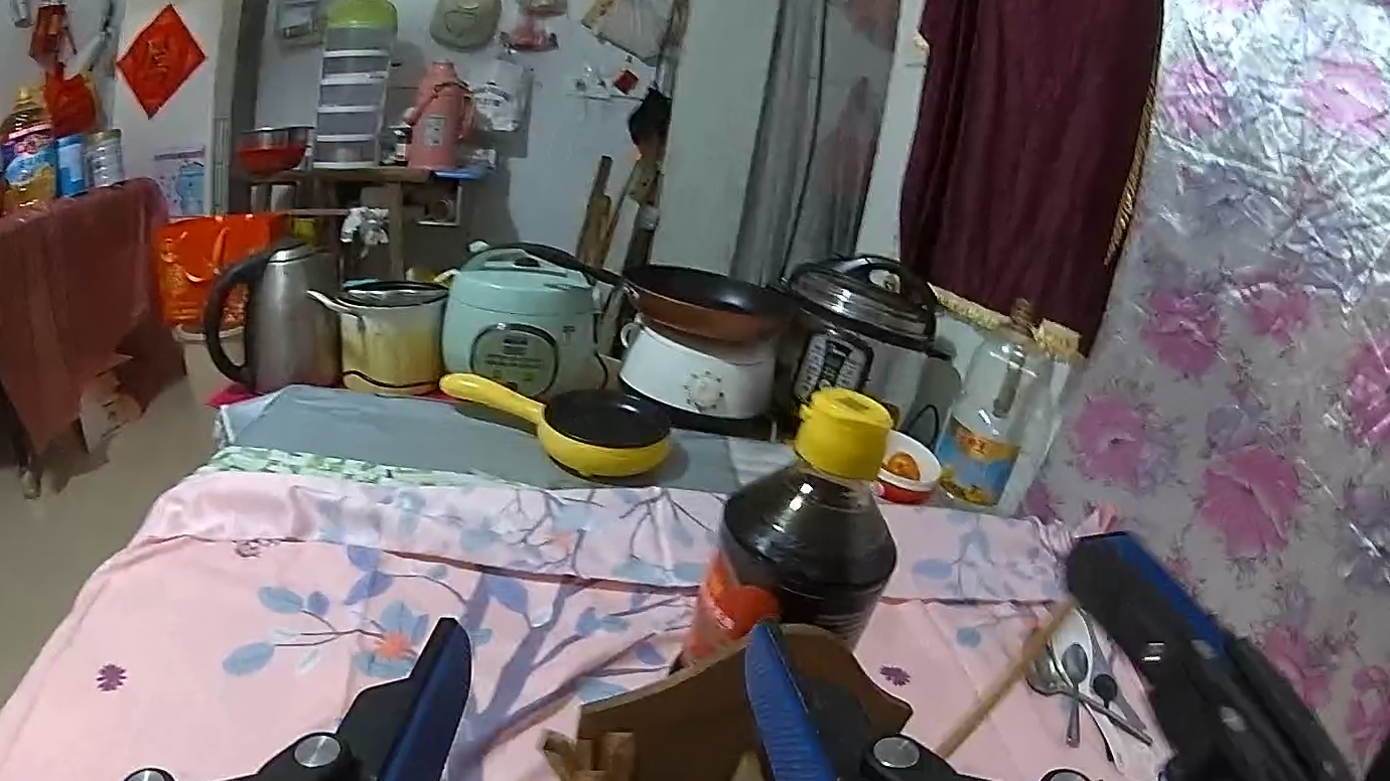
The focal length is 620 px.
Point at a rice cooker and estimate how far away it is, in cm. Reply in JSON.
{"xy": [520, 315], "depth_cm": 77.6}
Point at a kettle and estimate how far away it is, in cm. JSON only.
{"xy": [291, 337], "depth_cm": 78.7}
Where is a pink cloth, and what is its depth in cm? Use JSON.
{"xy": [263, 597], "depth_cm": 42.4}
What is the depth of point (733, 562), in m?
0.23
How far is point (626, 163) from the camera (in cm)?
211.6
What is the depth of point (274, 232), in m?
1.58
